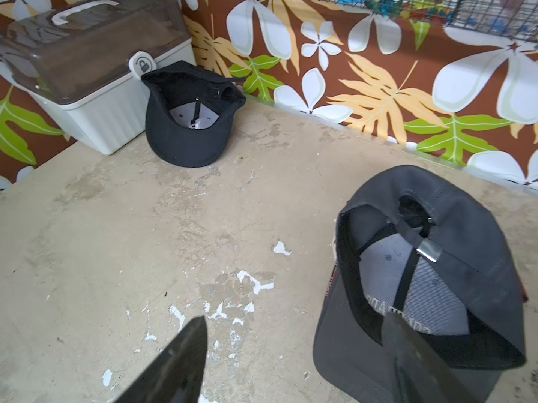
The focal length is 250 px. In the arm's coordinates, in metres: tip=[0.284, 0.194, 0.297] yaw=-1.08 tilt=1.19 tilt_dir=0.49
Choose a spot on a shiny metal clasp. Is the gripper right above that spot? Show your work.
Shiny metal clasp: pixel (427, 251)
Spot straight below the gripper: (298, 398)
Gap right in the picture: about 0.147 m
Gap up in the picture: about 0.114 m
Picture right, in the arm's axes = (cos(yaw), sin(yaw)) = (cos(-1.08), sin(-1.08)) = (0.471, -0.882)
Picture up, in the arm's axes = (-sin(yaw), cos(yaw)) = (0.882, 0.471)
Move = gap right * picture right + gap up * picture up = 0.147 * (0.471, -0.882) + 0.114 * (0.882, 0.471) = (0.170, -0.076) m
Target = tip + move = (0.284, 0.194) + (0.170, -0.076) = (0.454, 0.118) m
Length of the move = sqrt(0.170^2 + (-0.076)^2) = 0.186 m
Lined up (within 0.02 m)? 0.186 >= 0.02, so no
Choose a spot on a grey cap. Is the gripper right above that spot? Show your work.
Grey cap: pixel (480, 258)
Spot straight below the gripper: (298, 398)
Gap right in the picture: about 0.187 m
Gap up in the picture: about 0.095 m
Picture right, in the arm's axes = (cos(yaw), sin(yaw)) = (cos(-1.08), sin(-1.08)) = (0.471, -0.882)
Picture up, in the arm's axes = (-sin(yaw), cos(yaw)) = (0.882, 0.471)
Move = gap right * picture right + gap up * picture up = 0.187 * (0.471, -0.882) + 0.095 * (0.882, 0.471) = (0.172, -0.120) m
Target = tip + move = (0.284, 0.194) + (0.172, -0.120) = (0.456, 0.074) m
Length of the move = sqrt(0.172^2 + (-0.120)^2) = 0.210 m
Lined up (within 0.02 m)? 0.210 >= 0.02, so no
